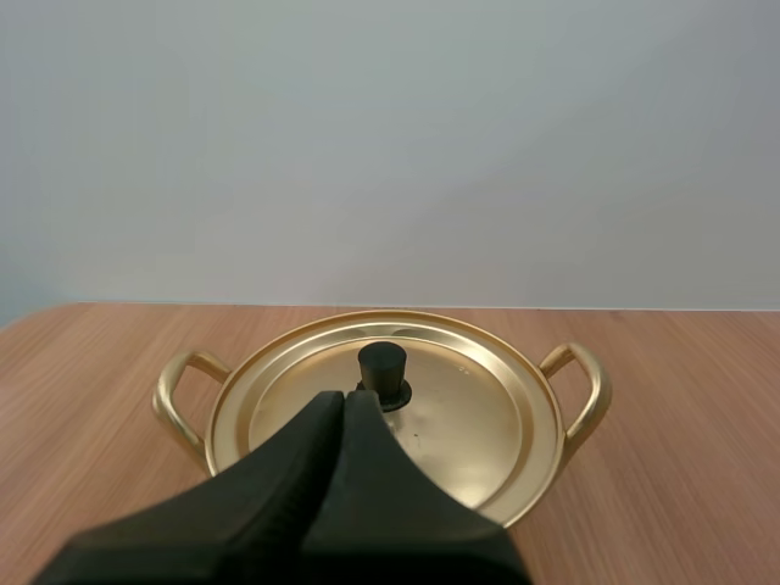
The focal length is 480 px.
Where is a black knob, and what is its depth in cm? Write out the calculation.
Location: (383, 358)
Endpoints: (361, 376), (404, 376)
Span in the image = 404 - 361 = 43 px
Actual span ~ 2.0 cm
Depth = focal length * actual span / span in the image = 480 * 2.0 / 43 = 22.3 cm
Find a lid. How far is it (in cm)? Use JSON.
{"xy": [469, 407], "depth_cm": 23.2}
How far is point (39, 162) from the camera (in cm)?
37.8
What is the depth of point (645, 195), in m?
0.388
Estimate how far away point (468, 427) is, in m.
0.220
